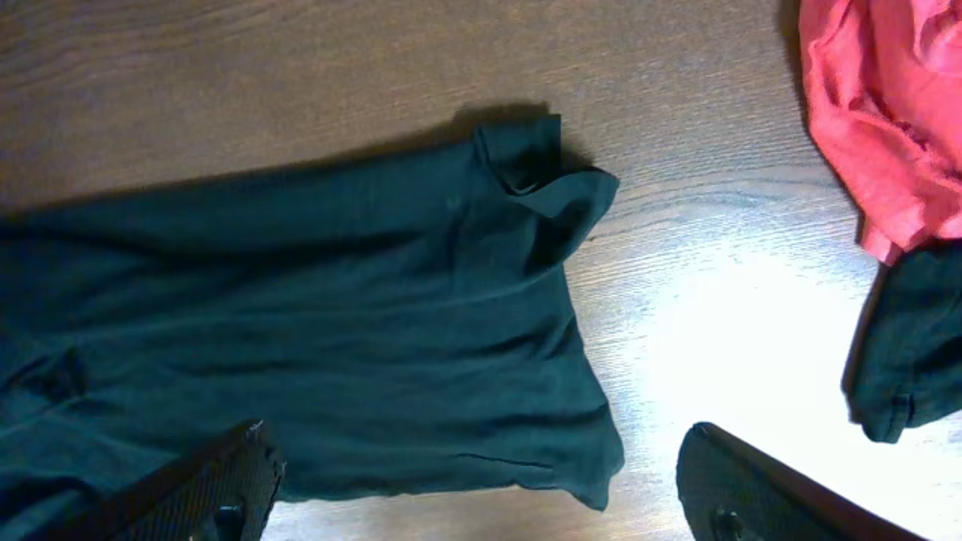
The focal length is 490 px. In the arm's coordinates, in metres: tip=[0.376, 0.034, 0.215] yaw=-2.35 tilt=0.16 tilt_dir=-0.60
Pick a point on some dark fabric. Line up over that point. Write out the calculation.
Dark fabric: pixel (332, 301)
Going straight down, the gripper lands at: (488, 235)
Gap right in the picture: about -0.104 m
Gap up in the picture: about -0.048 m
Picture right, in the arm's axes = (cos(yaw), sin(yaw)) = (cos(-2.35), sin(-2.35)) = (-0.703, -0.711)
Picture up, in the arm's axes = (-sin(yaw), cos(yaw)) = (0.711, -0.703)
Move = gap right * picture right + gap up * picture up = -0.104 * (-0.703, -0.711) + (-0.048) * (0.711, -0.703) = (0.039, 0.108) m
New position = tip + move = (0.376, 0.034) + (0.039, 0.108) = (0.415, 0.142) m
Length of the move = sqrt(0.039^2 + 0.108^2) = 0.115 m
Lined up before the move (within 0.02 m)? 0.115 >= 0.02, so no
